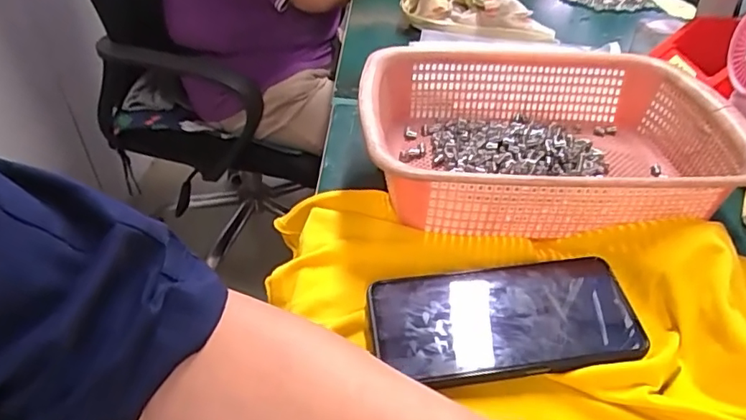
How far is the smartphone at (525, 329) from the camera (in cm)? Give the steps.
Edges: (370, 338), (632, 310)
Actual size across the line of sight: about 16.2 cm
Apparent size = sqrt((632 - 370)^2 + (338 - 310)^2) = 263 px
Focal length: about 540 px
Distance = focal length * actual size / apparent size = 540 * 16.2 / 263 = 33.3 cm
